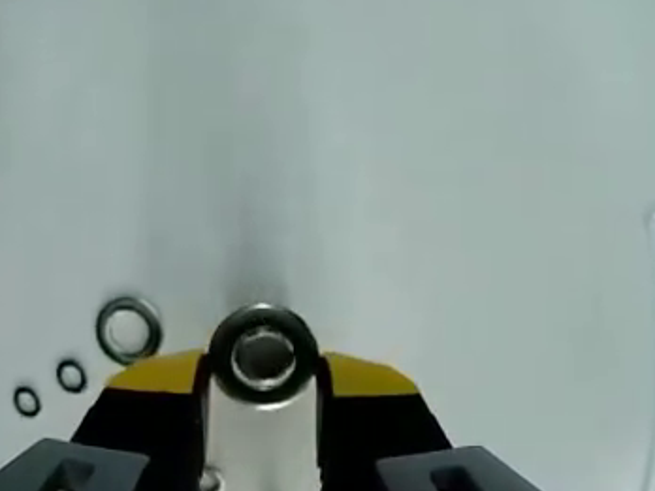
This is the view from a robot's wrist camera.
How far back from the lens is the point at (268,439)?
17.6 cm
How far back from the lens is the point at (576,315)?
21.3 cm
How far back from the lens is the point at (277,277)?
18.7 cm
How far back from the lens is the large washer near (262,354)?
12.8 cm
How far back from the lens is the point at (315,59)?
20.8 cm
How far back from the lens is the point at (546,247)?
21.5 cm
